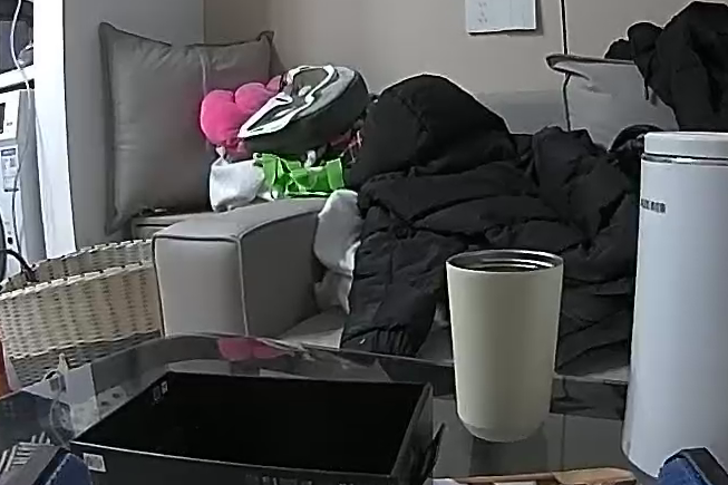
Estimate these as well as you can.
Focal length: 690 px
Which half of a non-mirrored copy of this photo contains the beige tumbler, right or left?
right

Pushed sideways the long way to the frame's border, which border does the beige tumbler hit, right or left?
left

